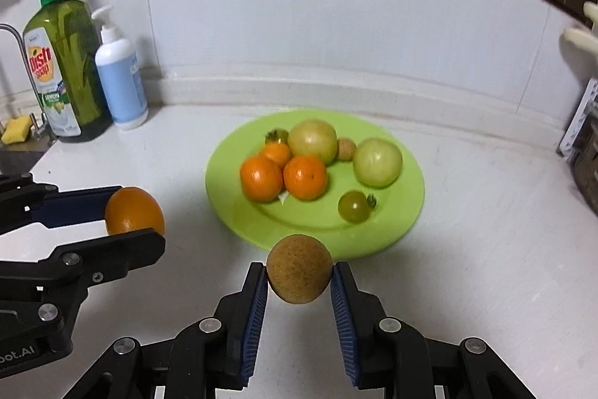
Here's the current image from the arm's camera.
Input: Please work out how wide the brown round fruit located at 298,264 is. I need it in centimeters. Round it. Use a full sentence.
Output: The brown round fruit located at 298,264 is approximately 3 centimeters in width.
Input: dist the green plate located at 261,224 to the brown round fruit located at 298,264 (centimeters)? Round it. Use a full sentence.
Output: In the real scene, the green plate located at 261,224 and the brown round fruit located at 298,264 are separated by 14 centimeters, point to point.
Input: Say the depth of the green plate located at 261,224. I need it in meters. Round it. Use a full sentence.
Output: The green plate located at 261,224 sits 0.24 meters from the camera.
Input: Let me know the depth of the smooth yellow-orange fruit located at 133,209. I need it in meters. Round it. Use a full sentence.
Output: The z-distance from the camera to the smooth yellow-orange fruit located at 133,209 is 0.12 meters.
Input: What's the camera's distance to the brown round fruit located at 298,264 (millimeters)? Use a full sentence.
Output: From the lens, the brown round fruit located at 298,264 is about 108 millimeters away.
